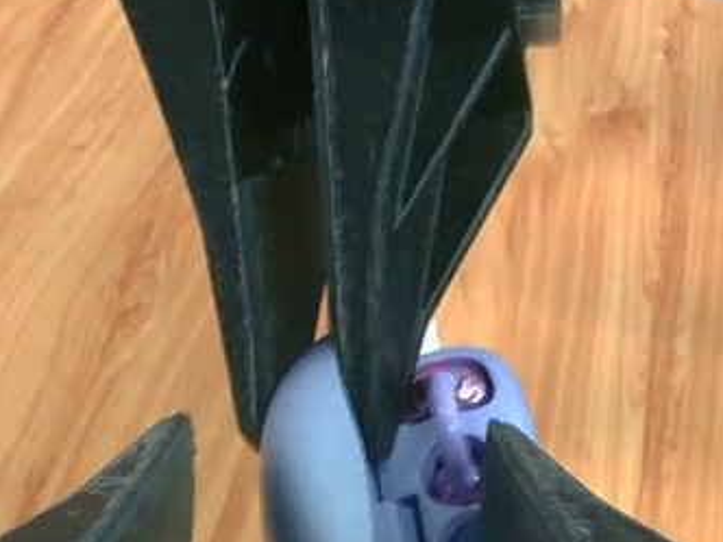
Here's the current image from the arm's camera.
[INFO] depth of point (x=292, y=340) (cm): 15.7
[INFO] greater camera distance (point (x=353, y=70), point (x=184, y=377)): point (x=184, y=377)
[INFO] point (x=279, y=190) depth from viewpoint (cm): 15.4
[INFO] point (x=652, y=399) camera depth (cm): 52.6
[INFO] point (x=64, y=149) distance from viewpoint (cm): 60.0
